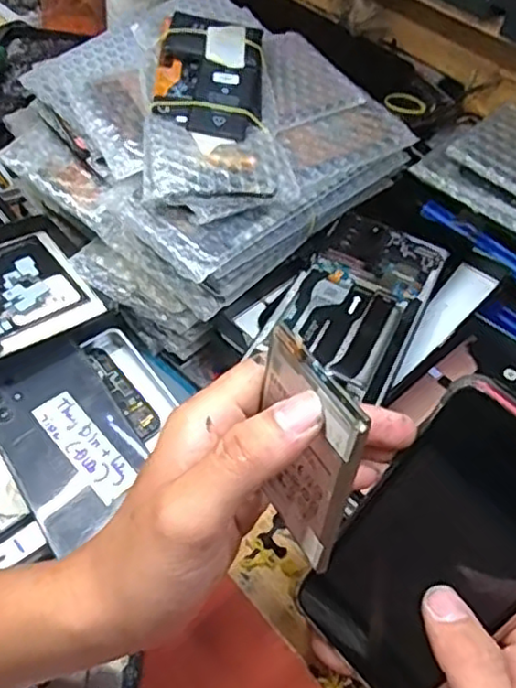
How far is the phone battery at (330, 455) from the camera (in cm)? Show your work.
Edge pixels: (277, 324), (322, 570)
Physical size ≈ 9.6 cm
Size in the image = √((322 - 277)² + (570 - 324)²) = 250 px
Focal length ≈ 660 px
Distance from the camera = focal length × physical size / size in the image = 660 × 9.6 / 250 = 25.3 cm
